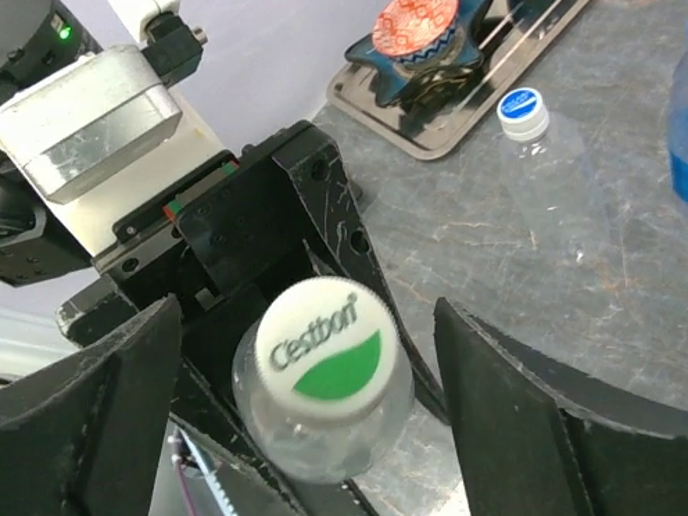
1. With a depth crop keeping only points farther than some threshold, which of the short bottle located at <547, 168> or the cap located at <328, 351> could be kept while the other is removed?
The short bottle
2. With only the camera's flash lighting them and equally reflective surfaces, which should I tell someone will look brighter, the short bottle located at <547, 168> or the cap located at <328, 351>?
The cap
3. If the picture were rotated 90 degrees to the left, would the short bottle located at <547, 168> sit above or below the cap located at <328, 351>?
Above
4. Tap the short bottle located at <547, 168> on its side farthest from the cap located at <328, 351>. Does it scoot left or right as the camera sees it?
Left
